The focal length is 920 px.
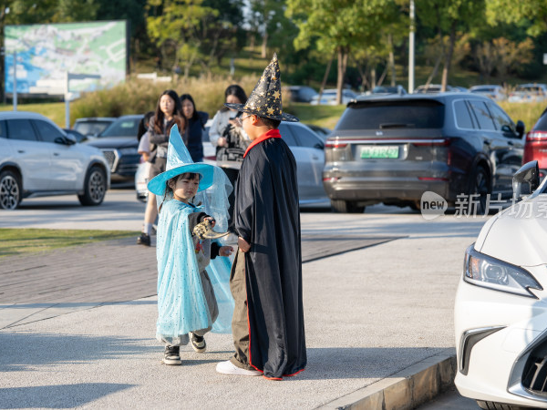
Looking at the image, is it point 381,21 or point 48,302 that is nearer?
point 48,302

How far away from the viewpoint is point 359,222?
13375 millimetres

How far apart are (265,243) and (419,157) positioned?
8.74 metres

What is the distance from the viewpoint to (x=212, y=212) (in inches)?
220

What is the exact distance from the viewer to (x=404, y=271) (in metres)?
8.69

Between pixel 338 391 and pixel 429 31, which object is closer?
pixel 338 391

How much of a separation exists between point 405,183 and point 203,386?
29.2 feet

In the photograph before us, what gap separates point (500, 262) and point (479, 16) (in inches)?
1689

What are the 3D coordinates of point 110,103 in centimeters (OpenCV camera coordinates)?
(-659, -412, 3708)

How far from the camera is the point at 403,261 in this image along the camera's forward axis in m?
9.34

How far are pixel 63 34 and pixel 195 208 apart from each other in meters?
45.3

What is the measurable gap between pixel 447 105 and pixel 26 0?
5726 centimetres

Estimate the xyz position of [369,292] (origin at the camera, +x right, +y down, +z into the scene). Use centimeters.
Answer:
(80, 72, 761)

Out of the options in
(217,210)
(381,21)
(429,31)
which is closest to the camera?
(217,210)

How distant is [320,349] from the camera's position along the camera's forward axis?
560cm

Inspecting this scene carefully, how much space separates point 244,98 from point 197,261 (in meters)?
4.63

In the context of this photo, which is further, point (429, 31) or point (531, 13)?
point (429, 31)

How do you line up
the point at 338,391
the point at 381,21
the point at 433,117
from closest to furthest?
the point at 338,391 → the point at 433,117 → the point at 381,21

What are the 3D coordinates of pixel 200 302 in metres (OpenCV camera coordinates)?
(-0.41, 0.55, 5.11)

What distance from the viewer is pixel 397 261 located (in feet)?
30.9

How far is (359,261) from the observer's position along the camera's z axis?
9336mm

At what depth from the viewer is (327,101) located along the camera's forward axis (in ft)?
195

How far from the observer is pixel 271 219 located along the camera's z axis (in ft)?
15.6
